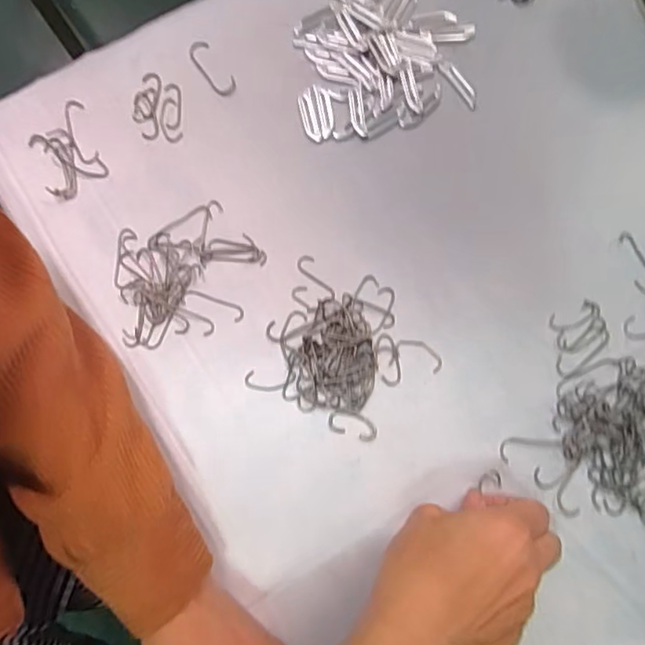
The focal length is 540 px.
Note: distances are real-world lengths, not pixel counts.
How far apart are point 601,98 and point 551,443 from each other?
25.1cm

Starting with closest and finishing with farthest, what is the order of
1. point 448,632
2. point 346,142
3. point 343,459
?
1. point 448,632
2. point 343,459
3. point 346,142

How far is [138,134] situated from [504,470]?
13.38 inches

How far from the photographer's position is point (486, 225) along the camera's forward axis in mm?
373

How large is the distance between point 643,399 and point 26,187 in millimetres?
439

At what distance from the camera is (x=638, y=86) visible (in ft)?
1.268

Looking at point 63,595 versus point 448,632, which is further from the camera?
point 63,595

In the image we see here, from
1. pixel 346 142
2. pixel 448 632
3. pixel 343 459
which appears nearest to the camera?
pixel 448 632

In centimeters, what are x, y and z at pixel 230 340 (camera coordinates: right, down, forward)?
(-6.1, 1.2, 36.0)

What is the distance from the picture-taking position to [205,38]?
0.395m

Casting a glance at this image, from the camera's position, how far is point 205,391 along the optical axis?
0.354 metres

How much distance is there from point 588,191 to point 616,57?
0.350ft

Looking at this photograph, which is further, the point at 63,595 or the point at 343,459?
the point at 63,595

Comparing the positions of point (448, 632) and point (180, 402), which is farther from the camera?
point (180, 402)

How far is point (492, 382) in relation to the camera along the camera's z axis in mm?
352

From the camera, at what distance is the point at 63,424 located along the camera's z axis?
0.291 metres

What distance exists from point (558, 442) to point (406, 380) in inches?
4.09

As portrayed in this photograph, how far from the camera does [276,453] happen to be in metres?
0.347

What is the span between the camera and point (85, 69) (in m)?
0.395

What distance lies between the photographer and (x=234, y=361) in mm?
357

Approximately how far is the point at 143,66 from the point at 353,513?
1.136 feet

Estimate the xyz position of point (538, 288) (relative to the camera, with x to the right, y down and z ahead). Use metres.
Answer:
(0.148, -0.023, 0.364)

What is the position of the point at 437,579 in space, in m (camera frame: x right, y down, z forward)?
(0.054, 0.119, 0.250)
